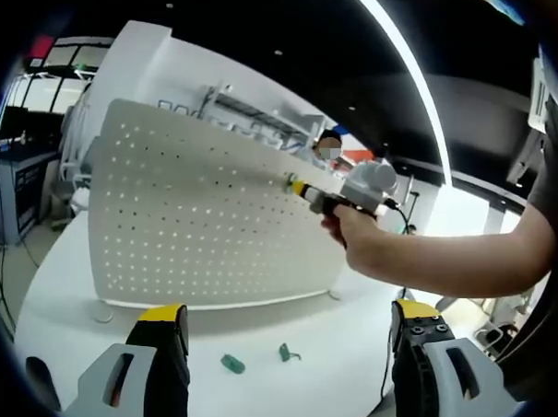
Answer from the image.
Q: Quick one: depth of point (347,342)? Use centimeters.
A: 39 cm
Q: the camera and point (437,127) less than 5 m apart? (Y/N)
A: Y
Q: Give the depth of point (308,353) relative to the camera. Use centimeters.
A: 34 cm
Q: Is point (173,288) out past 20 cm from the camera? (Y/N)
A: Y
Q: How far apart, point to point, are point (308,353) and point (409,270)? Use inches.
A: 12 in
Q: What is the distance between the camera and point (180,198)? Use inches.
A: 11 in
